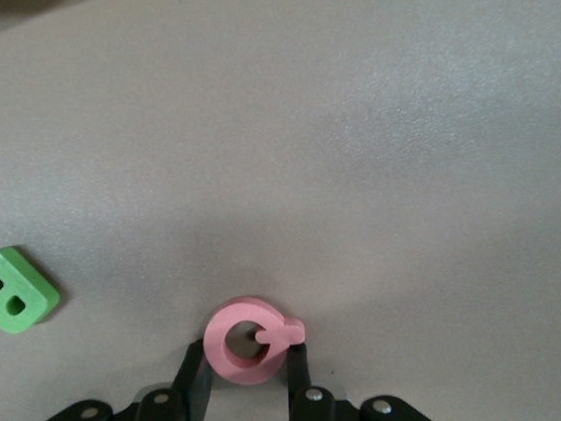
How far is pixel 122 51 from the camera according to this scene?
0.482 feet

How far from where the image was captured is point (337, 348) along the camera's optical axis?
0.507 feet

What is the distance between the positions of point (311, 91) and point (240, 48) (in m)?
0.031

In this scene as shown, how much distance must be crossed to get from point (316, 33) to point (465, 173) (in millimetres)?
77

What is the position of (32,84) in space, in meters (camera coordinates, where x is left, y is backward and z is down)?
(0.095, -0.148, -0.049)

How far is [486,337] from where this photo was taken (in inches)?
6.05

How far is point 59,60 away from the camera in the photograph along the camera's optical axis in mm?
147

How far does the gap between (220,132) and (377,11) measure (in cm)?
7.3

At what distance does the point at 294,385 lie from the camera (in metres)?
0.123

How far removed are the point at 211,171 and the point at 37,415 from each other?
126mm

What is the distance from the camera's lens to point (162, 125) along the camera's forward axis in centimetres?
14.9

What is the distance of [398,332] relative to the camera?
154mm

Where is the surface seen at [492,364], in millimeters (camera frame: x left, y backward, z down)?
(-84, -154, 61)

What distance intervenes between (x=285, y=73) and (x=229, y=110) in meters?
0.025

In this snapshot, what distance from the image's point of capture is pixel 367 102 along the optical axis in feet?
0.485

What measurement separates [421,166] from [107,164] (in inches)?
4.75

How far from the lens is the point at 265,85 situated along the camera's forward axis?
0.484 ft

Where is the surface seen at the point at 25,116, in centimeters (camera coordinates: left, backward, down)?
(9.9, -14.9, -3.7)
